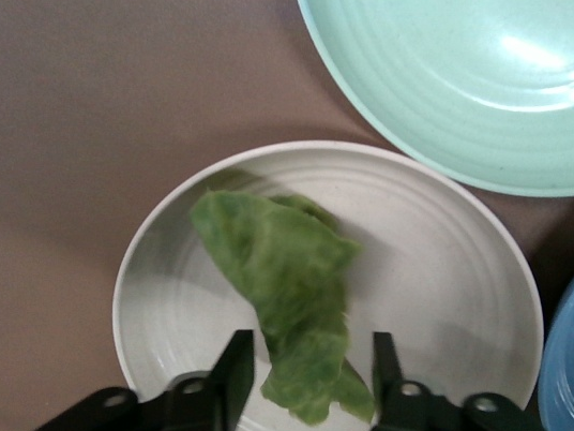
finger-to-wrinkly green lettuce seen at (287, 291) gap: 3.7 cm
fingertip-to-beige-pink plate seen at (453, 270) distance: 7.5 cm
